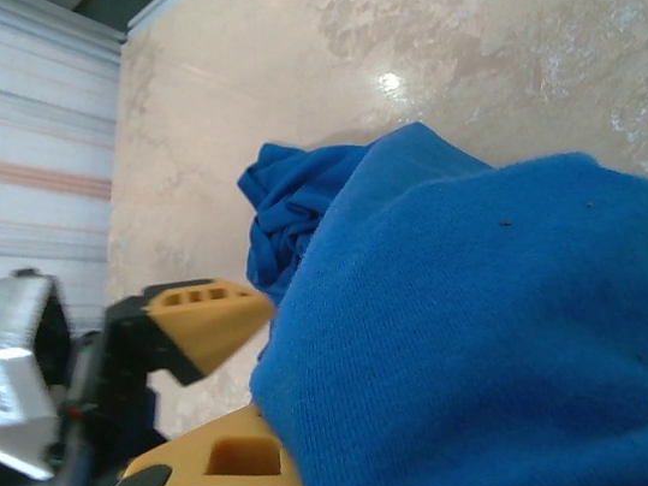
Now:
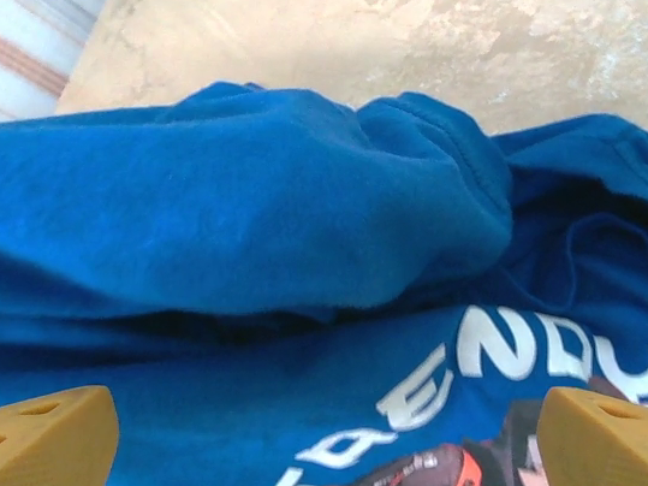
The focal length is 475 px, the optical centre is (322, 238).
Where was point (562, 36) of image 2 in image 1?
[508, 50]
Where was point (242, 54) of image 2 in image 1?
[250, 127]
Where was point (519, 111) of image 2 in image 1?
[493, 124]
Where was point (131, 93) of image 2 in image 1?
[169, 183]
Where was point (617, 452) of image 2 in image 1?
on the gripper
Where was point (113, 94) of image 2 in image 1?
[154, 188]
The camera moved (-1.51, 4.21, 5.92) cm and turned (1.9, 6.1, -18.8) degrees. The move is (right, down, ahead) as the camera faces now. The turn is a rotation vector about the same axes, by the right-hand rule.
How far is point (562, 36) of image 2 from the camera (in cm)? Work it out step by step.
In image 1: (508, 50)
Lens distortion: small
Without the rotation = (508, 50) rotated by (-1.9, -6.1, 18.8) degrees = (496, 133)
Disparity in y = 133 - 36 = 97 px
Pixels from centre = 133 - 238 = -105 px
Depth = (focal length · move down - pixels from centre · move ahead) / disparity = (475 · 4.21 - (-105) · 5.92) / 97 = (1999.75 - (-621.6)) / 97 = 2621.35 / 97 = 27.0 cm
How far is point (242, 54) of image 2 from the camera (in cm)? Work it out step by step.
In image 1: (250, 127)
Lens distortion: small
Without the rotation = (250, 127) rotated by (-1.9, -6.1, 18.8) degrees = (237, 116)
Disparity in y = 116 - 54 = 62 px
Pixels from centre = 116 - 238 = -122 px
Depth = (focal length · move down - pixels from centre · move ahead) / disparity = (475 · 4.21 - (-122) · 5.92) / 62 = (1999.75 - (-722.24)) / 62 = 2721.99 / 62 = 43.9 cm
